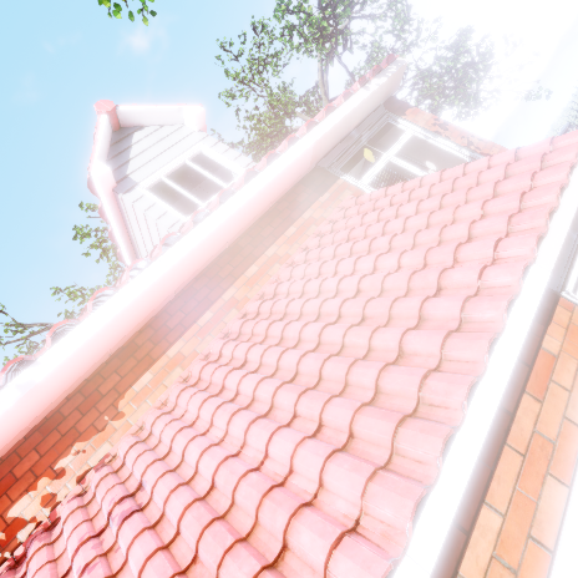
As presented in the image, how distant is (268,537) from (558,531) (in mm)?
1517

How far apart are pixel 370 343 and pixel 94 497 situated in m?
2.85

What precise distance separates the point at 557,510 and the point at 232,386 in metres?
2.41

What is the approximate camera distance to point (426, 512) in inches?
78.6

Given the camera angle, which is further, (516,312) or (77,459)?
(77,459)

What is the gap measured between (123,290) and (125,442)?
1.53m

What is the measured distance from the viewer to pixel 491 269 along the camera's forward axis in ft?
9.48

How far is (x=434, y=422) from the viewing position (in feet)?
7.38

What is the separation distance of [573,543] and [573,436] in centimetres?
58

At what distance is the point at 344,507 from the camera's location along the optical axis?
7.21 feet

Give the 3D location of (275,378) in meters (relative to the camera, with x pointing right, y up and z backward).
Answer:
(-0.12, -0.74, -3.50)

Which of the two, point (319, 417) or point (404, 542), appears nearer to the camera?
point (404, 542)

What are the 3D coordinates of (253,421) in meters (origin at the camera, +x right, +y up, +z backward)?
(-0.28, -0.98, -3.11)

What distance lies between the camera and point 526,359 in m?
2.77

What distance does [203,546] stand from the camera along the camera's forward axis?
8.14 feet

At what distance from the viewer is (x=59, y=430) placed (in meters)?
4.15

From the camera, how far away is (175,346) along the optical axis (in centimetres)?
472

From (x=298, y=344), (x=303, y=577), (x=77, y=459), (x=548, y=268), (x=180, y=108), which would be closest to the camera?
(x=303, y=577)

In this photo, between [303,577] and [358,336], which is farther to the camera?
[358,336]

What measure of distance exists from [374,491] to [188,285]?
3644 millimetres

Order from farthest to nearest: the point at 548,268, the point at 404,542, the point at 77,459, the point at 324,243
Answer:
the point at 324,243 > the point at 77,459 > the point at 548,268 > the point at 404,542

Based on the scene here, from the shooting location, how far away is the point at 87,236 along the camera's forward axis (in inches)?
529

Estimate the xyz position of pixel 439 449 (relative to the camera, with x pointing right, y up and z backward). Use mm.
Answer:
(726, -767, -2082)
